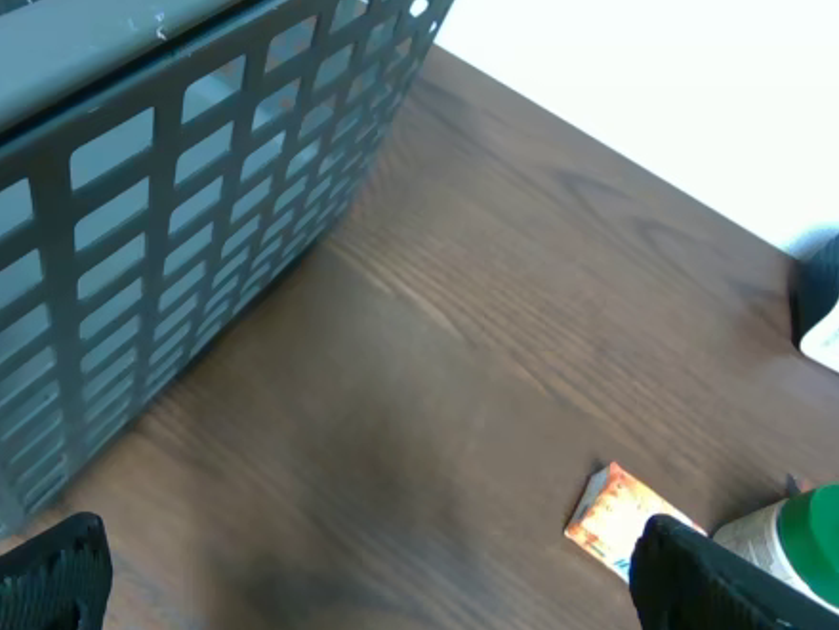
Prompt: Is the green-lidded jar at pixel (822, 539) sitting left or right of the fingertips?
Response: right

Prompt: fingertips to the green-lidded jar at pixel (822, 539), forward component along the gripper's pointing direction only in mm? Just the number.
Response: 175

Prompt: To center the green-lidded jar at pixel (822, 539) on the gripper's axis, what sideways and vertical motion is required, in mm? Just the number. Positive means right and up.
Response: 244, -173

